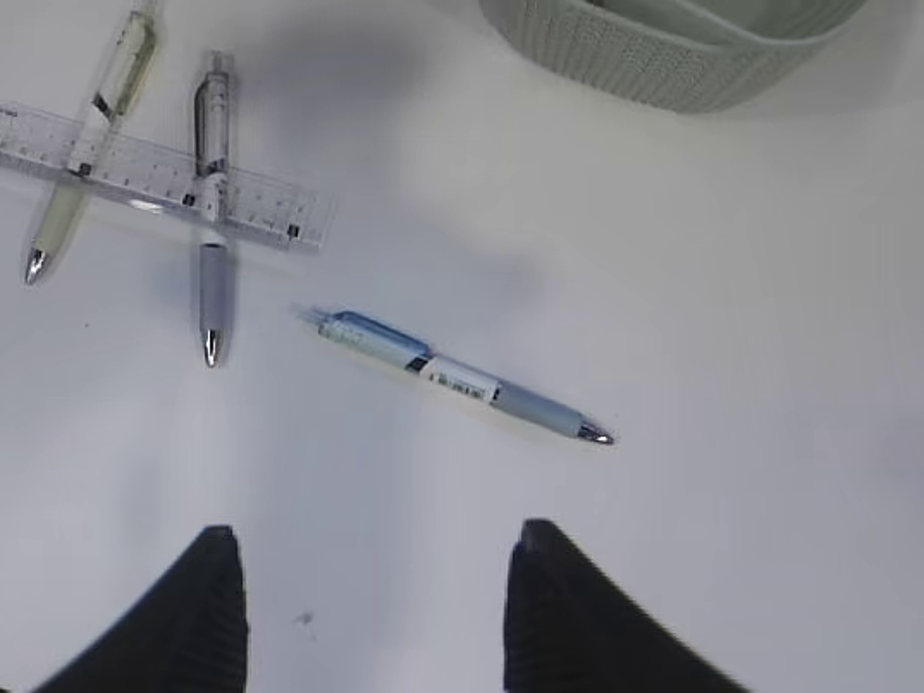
Prompt: Does the ray from the fingers go within 5 centimeters of the pen at (348, 329)? (Y/N)
Response: N

Prompt: What's the approach distance from the fingertips to the pen at (348, 329)?
Response: 25.0 centimeters

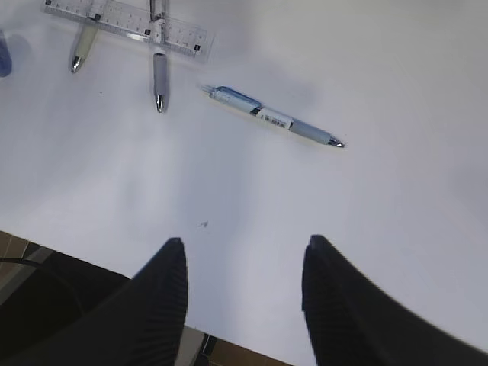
Prompt: What's the approach distance from the fingertips to the blue-grey pen at (224, 94)?
Response: 25.6 centimeters

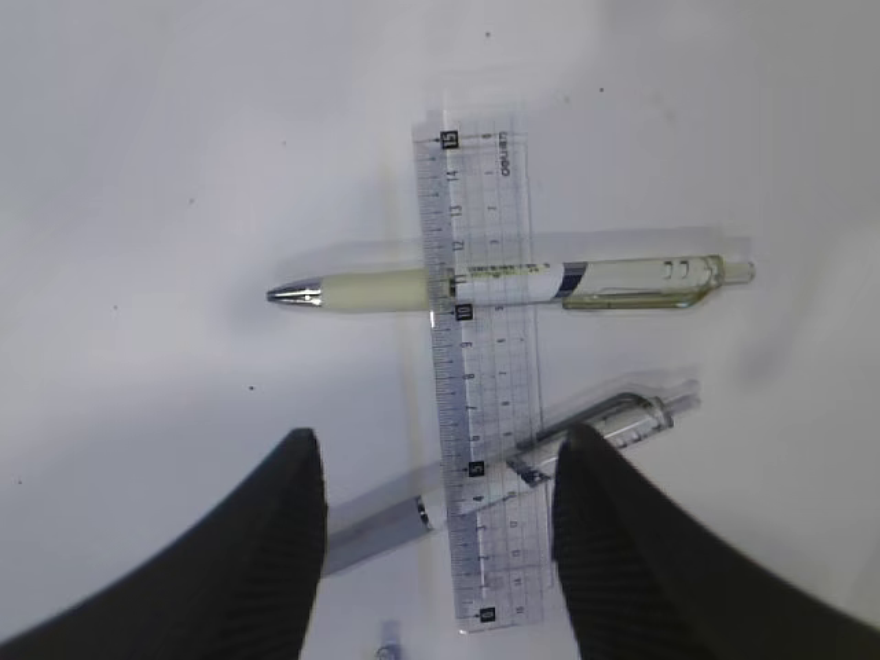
Prompt: What's the approach distance from the fingertips to the pen at (674, 282)?
Response: 9.0 centimeters

